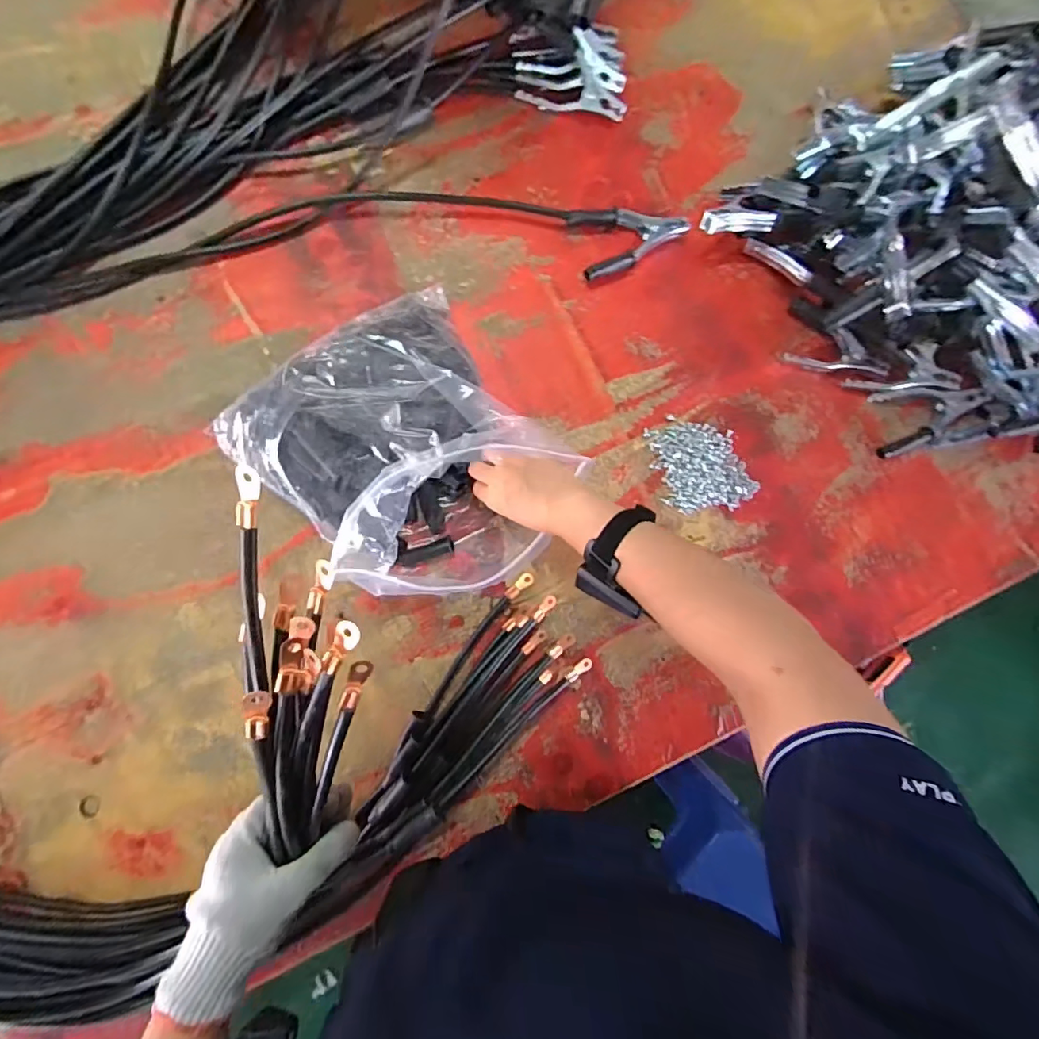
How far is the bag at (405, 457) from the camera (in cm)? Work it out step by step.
Endpoints: (306, 346), (508, 580)
Actual span ≈ 32.1 cm
Span in the image = √((508 − 306)² + (580 − 346)²) = 309 px
Focal length ≈ 500 px
Distance from the camera = focal length × actual span / span in the image = 500 × 32.1 / 309 = 51.9 cm
